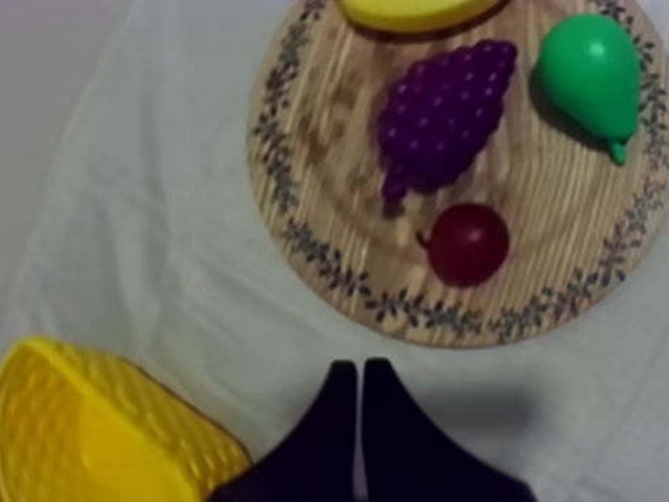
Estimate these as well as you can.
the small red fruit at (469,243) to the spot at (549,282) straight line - 7.0 cm.
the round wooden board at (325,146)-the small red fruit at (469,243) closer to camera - The small red fruit.
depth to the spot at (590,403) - 31.6 cm.
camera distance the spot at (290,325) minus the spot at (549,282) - 7.0 cm.
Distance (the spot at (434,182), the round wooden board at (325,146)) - 9.7 cm.
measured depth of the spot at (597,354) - 31.8 cm.
